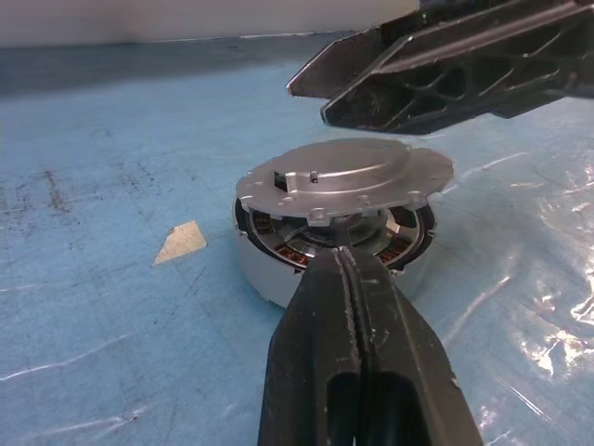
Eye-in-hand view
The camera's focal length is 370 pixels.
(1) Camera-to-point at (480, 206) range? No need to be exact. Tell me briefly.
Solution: I'd say 24cm.
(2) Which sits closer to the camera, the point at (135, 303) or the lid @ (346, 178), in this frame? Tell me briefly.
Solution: I'd say the lid @ (346, 178).
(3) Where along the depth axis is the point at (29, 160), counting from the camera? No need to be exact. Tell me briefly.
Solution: Roughly 25cm from the viewpoint.
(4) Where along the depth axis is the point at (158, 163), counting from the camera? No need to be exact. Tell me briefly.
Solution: Close to 26cm.
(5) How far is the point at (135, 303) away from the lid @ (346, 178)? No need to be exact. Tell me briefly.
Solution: It's about 11cm.
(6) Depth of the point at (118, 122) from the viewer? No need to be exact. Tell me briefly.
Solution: Estimated at 31cm.
